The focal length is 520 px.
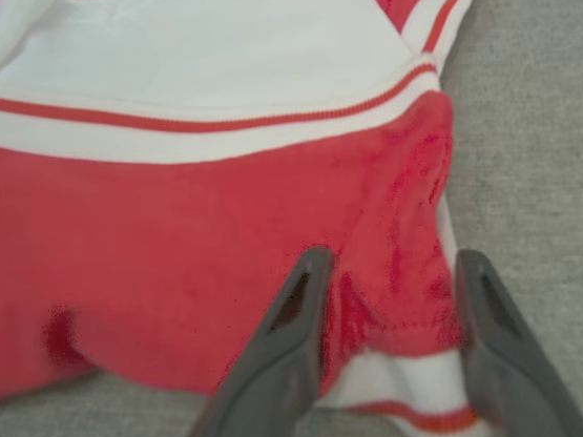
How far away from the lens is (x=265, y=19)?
0.167 m

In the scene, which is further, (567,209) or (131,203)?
(131,203)

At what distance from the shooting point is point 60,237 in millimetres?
133

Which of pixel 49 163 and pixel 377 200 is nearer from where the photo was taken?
pixel 377 200

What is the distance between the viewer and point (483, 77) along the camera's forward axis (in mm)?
135

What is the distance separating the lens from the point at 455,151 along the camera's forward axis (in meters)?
0.122

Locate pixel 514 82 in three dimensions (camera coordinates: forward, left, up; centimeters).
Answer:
(13.1, -6.0, 3.7)

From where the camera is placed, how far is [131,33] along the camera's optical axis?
0.185m

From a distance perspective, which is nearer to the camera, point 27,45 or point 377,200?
point 377,200

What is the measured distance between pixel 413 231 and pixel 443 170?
1.8cm

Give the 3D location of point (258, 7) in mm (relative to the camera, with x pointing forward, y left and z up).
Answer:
(171, 10, 67)

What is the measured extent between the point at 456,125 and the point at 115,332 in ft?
0.302

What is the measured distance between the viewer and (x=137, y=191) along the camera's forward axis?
138mm

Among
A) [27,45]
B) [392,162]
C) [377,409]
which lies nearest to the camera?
[377,409]

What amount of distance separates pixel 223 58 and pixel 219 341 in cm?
9.0

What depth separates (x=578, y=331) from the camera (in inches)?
3.52

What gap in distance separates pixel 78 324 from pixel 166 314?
0.020 metres

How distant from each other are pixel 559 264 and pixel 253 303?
0.065m

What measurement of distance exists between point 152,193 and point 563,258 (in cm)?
9.8

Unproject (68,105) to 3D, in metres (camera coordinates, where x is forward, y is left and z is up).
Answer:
(0.166, 0.063, 0.033)

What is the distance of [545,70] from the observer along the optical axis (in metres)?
0.131

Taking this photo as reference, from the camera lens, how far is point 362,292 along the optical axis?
0.100 metres

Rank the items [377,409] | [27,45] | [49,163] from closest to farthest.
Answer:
[377,409] → [49,163] → [27,45]
